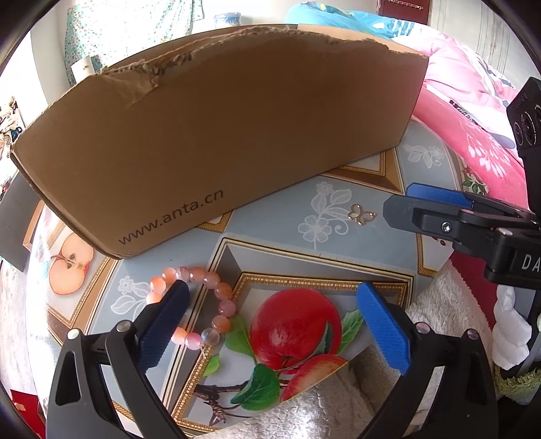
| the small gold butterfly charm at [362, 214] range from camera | 14 cm. |
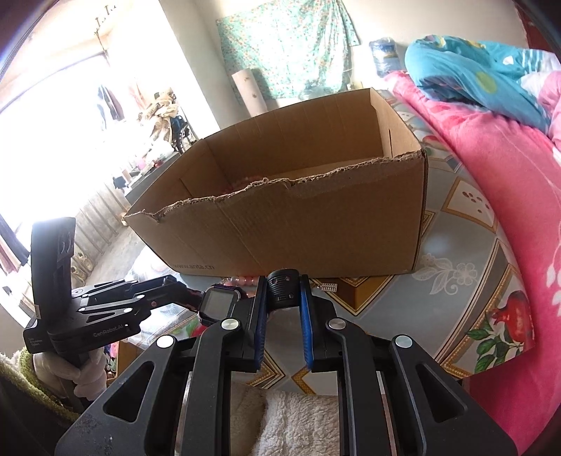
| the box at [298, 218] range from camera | 13 cm. |
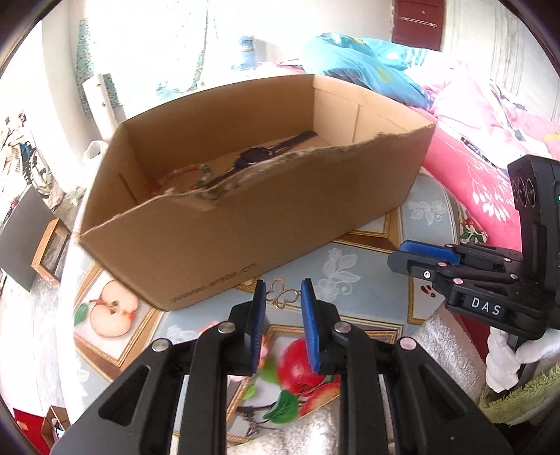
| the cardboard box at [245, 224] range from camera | 13 cm. |
